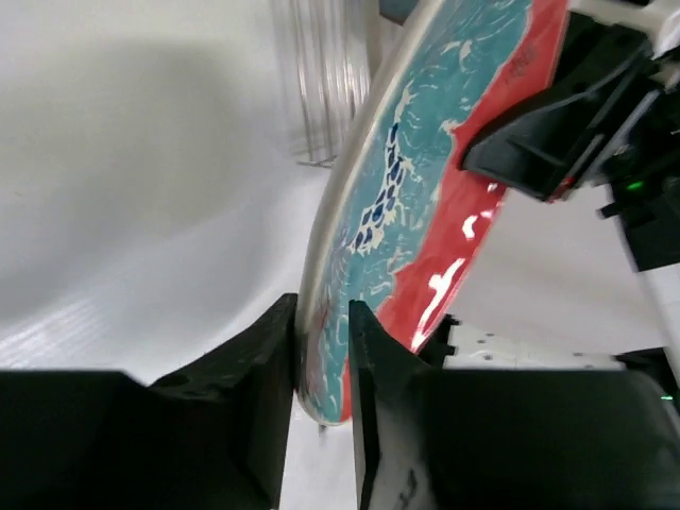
[request] Estimate depth: pixel 34,23. (in inches)
[reply] 7.9 inches
[request] Estimate the distance between the camera and pixel 152,361. (in inches)
[reply] 10.9 inches
[request] How far is pixel 675,315 from where the picture was taken? (in inches)
[reply] 14.3 inches
[request] Tell me by how much pixel 510,273 is farther from the camera than pixel 658,359. (in inches)
[reply] 12.0 inches
[request] From pixel 510,273, how far is pixel 34,23? (in inches)
[reply] 29.2 inches
[request] Give me the depth of pixel 264,131. (in inches)
[reply] 15.5 inches
